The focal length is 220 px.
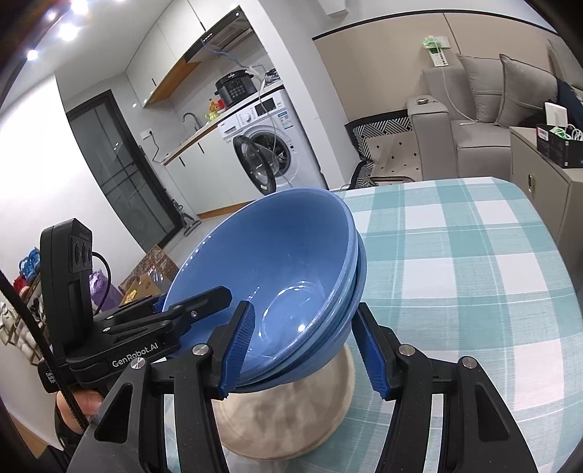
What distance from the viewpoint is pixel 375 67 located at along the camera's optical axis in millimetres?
1131

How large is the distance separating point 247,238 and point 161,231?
8.308ft

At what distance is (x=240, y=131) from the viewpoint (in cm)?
135.3

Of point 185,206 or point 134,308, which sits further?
point 185,206

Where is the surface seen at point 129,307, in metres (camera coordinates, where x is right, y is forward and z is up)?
(-0.160, 0.158, -0.052)

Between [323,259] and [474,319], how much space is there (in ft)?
0.66

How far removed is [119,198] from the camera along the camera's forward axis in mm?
1738

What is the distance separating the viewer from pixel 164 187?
84.72 inches

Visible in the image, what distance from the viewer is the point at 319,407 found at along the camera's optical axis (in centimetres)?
18.9

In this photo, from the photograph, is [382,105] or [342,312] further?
[382,105]

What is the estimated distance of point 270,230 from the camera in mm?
211

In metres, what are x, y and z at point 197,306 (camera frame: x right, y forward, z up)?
(-0.077, 0.150, -0.041)

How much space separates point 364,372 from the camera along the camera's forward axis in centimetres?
21.7

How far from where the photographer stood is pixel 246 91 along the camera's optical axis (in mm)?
1256

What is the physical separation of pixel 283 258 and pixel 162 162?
8.742ft

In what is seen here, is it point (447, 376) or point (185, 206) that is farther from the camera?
point (185, 206)

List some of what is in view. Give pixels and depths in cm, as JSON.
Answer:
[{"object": "beige plate", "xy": [292, 411], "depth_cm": 19.5}, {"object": "checked table", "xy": [474, 277], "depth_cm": 23.5}]

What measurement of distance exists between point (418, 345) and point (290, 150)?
1387 millimetres
